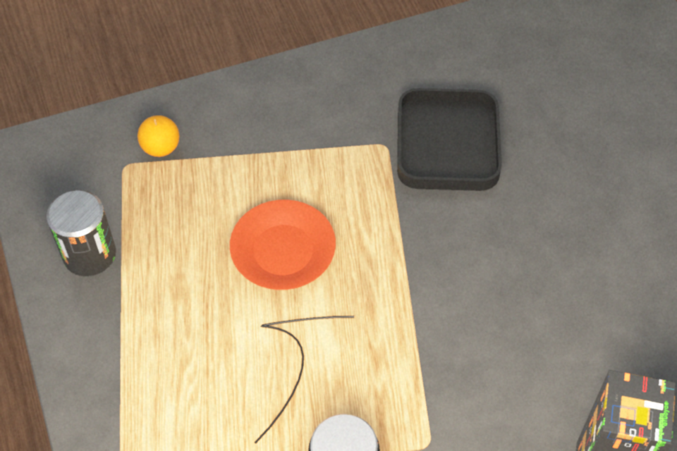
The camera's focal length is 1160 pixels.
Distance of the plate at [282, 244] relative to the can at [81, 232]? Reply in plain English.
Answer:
The distance from the can at [81, 232] to the plate at [282, 244] is 0.28 m.
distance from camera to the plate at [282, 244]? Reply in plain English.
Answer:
The scene depth at the plate at [282, 244] is 1.61 m.
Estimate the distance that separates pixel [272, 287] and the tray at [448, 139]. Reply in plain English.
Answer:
distance from pixel [272, 287] to the tray at [448, 139] is roughly 0.36 m
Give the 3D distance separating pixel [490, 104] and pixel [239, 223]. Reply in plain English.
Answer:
The real-world distance between pixel [490, 104] and pixel [239, 223] is approximately 0.43 m.
